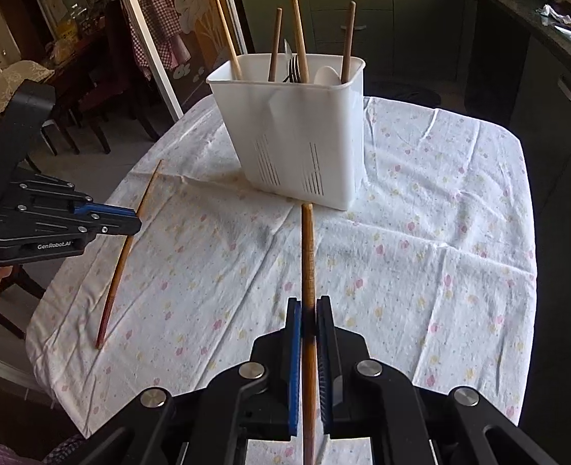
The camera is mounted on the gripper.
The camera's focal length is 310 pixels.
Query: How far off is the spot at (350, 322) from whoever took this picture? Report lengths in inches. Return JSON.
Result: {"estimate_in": 10.7}
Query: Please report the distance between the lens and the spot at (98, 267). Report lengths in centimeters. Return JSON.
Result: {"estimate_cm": 37.3}
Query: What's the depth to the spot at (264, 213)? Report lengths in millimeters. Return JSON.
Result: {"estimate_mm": 367}
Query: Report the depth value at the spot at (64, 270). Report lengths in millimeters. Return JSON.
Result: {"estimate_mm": 385}
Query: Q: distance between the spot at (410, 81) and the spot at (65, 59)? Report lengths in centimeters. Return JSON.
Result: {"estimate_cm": 233.4}
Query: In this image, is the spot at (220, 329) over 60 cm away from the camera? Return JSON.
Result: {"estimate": false}
